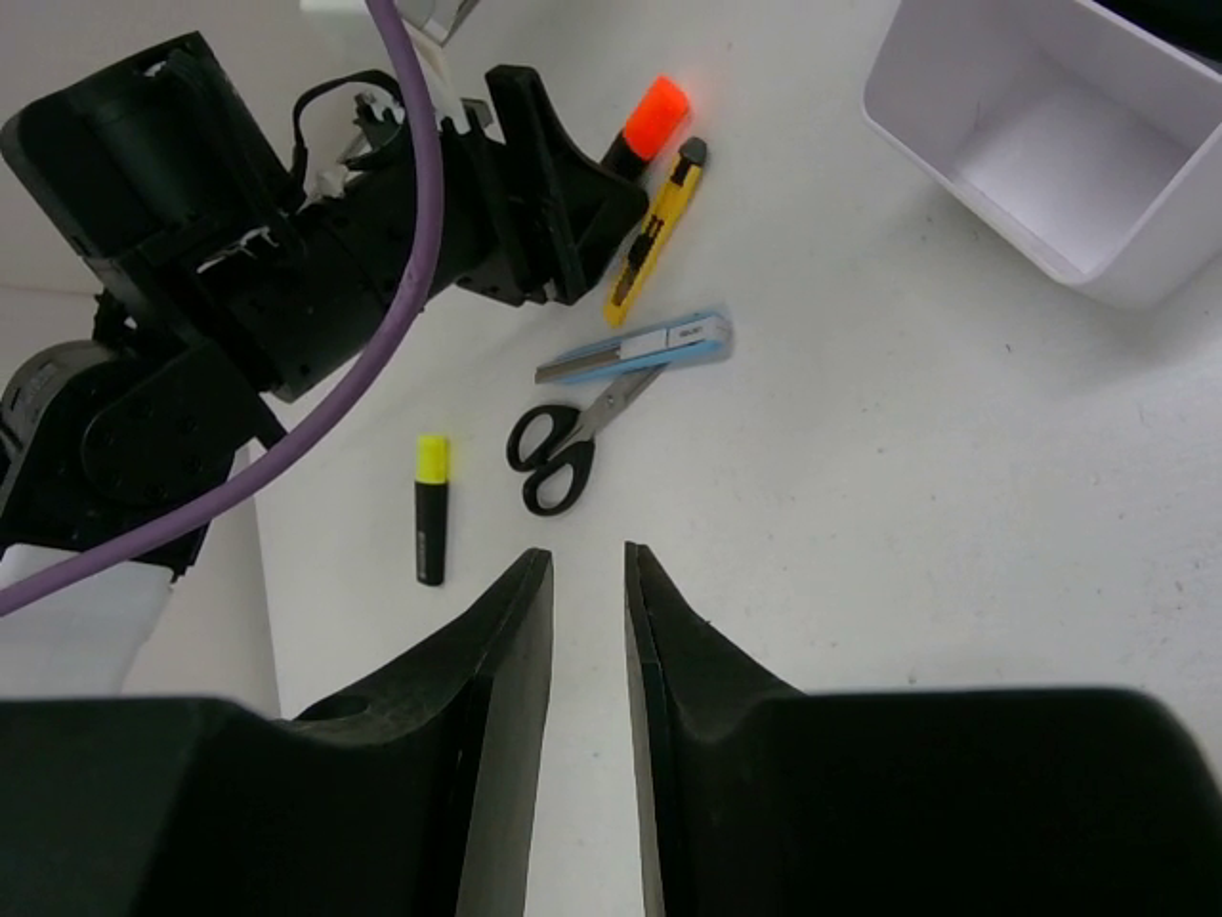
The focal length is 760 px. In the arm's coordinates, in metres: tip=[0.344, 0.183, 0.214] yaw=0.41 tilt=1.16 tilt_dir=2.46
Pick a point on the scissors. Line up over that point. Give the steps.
Scissors: pixel (566, 447)
Going straight down, the gripper lands at: (971, 538)
Gap right in the picture ≈ -0.215 m
Gap up in the picture ≈ 0.049 m
Picture right, in the arm's axes = (cos(yaw), sin(yaw)) = (cos(0.41), sin(0.41)) = (0.917, 0.399)
Picture up, in the arm's axes = (-sin(yaw), cos(yaw)) = (-0.399, 0.917)
Move = gap right · picture right + gap up · picture up = -0.215 · (0.917, 0.399) + 0.049 · (-0.399, 0.917) = (-0.217, -0.041) m
Goal = tip + move = (0.344, 0.183) + (-0.217, -0.041) = (0.127, 0.142) m
Distance to move = √((-0.217)² + (-0.041)²) = 0.221 m
Lined up already (within 0.02 m)? 0.221 ≥ 0.02, so no
